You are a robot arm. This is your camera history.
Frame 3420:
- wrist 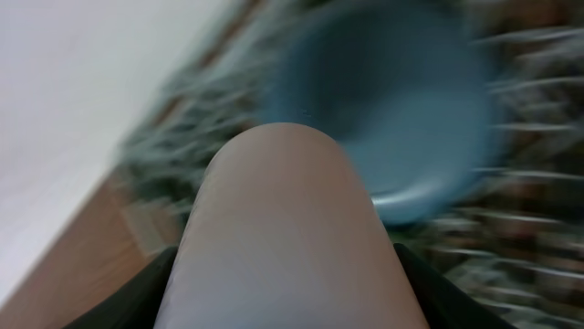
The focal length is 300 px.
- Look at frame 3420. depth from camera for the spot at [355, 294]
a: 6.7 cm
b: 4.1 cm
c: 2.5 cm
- a
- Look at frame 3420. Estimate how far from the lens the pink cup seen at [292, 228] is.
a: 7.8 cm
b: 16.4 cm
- a
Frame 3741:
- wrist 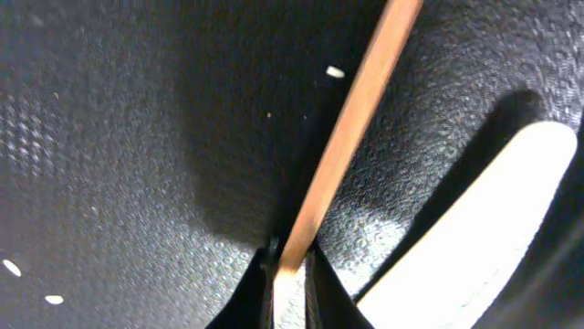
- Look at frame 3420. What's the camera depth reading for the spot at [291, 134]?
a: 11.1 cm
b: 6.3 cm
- a
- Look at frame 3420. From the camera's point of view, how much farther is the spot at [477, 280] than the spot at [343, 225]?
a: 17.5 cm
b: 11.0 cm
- a
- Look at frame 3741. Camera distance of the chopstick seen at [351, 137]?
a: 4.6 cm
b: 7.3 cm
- b
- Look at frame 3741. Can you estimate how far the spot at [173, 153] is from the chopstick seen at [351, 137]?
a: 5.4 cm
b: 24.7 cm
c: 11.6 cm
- a
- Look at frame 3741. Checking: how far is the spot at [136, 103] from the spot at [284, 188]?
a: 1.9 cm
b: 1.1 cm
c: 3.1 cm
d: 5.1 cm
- d
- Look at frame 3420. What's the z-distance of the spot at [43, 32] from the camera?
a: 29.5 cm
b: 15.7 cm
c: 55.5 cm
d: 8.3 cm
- a
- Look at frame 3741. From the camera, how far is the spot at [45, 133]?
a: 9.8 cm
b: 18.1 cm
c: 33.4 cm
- a
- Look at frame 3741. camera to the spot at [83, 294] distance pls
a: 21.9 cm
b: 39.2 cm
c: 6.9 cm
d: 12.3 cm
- d
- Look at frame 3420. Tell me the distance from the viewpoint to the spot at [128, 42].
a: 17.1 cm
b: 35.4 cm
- b
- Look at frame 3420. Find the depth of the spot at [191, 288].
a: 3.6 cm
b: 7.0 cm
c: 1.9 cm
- b
